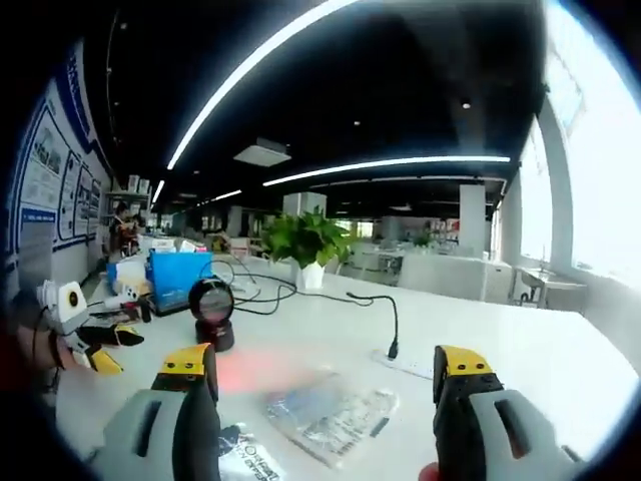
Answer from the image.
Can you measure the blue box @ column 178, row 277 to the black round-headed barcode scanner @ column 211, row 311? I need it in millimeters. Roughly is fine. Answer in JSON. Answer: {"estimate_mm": 348}
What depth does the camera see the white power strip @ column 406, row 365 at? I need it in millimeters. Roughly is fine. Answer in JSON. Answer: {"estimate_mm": 333}
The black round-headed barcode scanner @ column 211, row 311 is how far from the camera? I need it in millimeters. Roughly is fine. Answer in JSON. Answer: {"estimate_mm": 323}
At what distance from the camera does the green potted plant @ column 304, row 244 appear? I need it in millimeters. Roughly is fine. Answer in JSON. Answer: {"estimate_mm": 780}
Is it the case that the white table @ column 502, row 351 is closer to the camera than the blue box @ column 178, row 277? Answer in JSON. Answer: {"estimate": true}
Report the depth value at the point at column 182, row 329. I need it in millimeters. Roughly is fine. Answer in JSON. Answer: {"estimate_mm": 368}
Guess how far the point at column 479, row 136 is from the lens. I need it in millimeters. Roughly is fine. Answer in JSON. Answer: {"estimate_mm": 2420}
